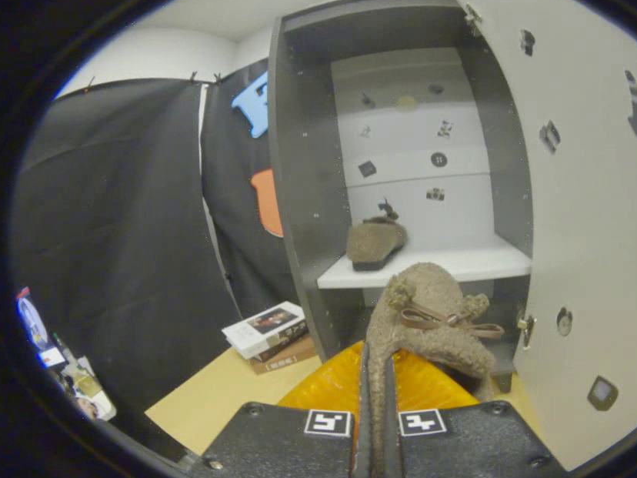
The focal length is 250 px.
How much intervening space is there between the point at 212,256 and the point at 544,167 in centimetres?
119.1

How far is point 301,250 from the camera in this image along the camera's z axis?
15.22 inches

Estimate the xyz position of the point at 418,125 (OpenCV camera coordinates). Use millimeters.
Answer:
(216, -309, 501)

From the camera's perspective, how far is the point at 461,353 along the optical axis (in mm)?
106

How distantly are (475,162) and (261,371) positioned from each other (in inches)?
32.26

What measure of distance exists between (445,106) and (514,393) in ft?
2.497

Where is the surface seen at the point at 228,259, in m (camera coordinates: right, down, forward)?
(-0.437, 0.106, 1.154)

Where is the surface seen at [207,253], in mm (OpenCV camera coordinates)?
(-515, 68, 1081)

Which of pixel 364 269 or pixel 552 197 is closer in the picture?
pixel 552 197

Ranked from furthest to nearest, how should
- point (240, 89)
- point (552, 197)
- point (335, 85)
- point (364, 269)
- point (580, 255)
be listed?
point (240, 89), point (335, 85), point (364, 269), point (552, 197), point (580, 255)

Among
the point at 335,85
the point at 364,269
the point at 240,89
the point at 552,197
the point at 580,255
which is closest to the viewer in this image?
the point at 580,255

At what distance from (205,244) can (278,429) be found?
113.8 cm

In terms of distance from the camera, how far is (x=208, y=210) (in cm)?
112.8

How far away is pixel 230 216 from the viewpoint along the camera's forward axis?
1095 mm

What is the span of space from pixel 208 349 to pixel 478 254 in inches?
44.59

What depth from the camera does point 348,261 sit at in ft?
1.616

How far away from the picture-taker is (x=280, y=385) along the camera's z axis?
0.543 meters

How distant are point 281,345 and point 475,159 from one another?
74.0 cm

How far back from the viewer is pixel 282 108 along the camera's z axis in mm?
347

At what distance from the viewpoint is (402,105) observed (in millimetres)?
504

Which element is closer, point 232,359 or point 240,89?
point 232,359

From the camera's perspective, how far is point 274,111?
33.0cm

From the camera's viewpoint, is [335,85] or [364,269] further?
[335,85]
